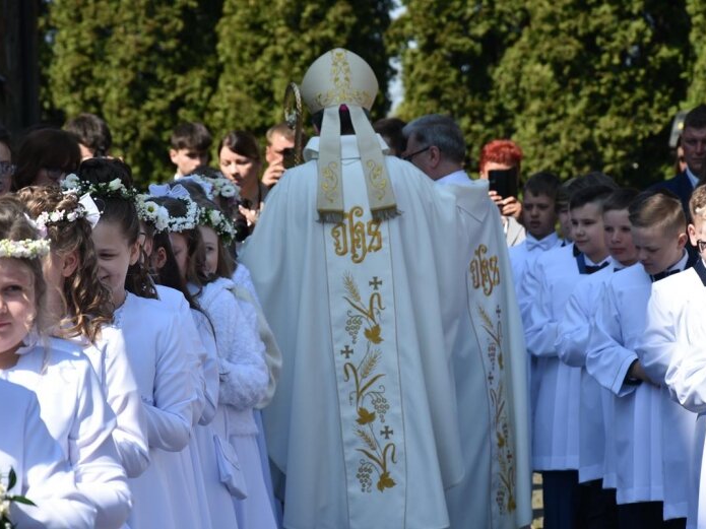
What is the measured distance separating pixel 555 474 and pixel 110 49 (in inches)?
1124

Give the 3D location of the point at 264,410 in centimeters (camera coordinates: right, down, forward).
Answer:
(-44, 73, 1486)

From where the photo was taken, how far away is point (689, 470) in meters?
13.9

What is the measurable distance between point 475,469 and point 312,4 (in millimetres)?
26871

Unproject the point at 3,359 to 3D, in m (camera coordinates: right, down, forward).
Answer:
(-0.90, 0.25, 7.67)

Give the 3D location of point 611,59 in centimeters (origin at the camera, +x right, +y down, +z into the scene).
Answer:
(329, -261, 3799)

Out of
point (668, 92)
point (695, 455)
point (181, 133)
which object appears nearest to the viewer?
point (695, 455)

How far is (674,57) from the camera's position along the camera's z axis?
125 feet

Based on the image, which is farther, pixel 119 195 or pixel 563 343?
pixel 563 343

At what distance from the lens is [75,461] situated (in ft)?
24.8

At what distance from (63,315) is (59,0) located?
1475 inches

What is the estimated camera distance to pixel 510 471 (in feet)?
52.4

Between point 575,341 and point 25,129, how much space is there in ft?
12.1

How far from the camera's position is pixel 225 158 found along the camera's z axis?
1800cm

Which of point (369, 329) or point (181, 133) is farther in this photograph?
point (181, 133)

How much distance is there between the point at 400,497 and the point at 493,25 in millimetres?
26398

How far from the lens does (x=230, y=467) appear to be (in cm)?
1163

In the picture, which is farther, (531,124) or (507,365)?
(531,124)

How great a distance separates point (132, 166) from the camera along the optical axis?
4338 cm

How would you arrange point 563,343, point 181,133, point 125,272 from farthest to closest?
point 181,133 > point 563,343 > point 125,272

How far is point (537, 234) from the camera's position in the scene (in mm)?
19685

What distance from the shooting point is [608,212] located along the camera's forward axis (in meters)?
15.8

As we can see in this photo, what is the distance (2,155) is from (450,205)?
2.79m
